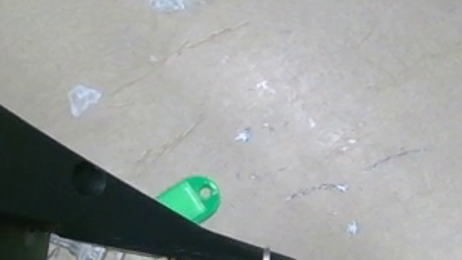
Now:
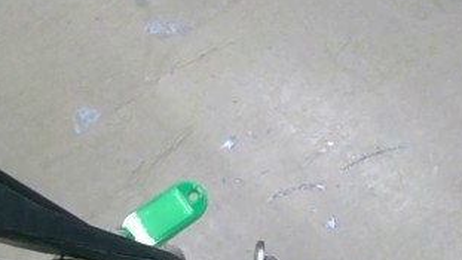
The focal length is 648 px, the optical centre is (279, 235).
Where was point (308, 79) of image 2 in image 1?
[328, 69]
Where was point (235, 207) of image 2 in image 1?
[250, 205]
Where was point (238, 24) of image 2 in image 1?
[253, 3]
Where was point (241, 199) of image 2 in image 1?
[257, 198]
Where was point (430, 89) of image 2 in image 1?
[456, 89]
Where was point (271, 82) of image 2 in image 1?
[289, 70]
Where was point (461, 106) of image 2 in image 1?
out of view
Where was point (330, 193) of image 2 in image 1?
[352, 195]
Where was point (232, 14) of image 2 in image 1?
out of view
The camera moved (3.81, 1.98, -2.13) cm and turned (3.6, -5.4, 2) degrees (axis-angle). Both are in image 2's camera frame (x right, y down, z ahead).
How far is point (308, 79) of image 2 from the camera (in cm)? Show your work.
Same point in image 1: (328, 69)
Lens distortion: small
Without the rotation = (328, 69) rotated by (-3.6, 5.4, -2) degrees = (384, 108)
Shift in x = 384 - 308 = 76 px
Pixels from centre = 384 - 279 = 105 px
Depth = (focal length * move right - pixels from centre * move ahead) / shift = (648 * 3.81 - 105 * (-2.13)) / 76 = (2468.88 - (-223.65)) / 76 = 2692.53 / 76 = 35.4 cm
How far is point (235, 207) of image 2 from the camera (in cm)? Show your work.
Same point in image 1: (250, 205)
Lens distortion: small
Without the rotation = (250, 205) rotated by (-3.6, 5.4, -2) degrees = (311, 246)
Shift in x = 311 - 235 = 76 px
Pixels from centre = 311 - 279 = 32 px
Depth = (focal length * move right - pixels from centre * move ahead) / shift = (648 * 3.81 - 32 * (-2.13)) / 76 = (2468.88 - (-68.16)) / 76 = 2537.04 / 76 = 33.4 cm
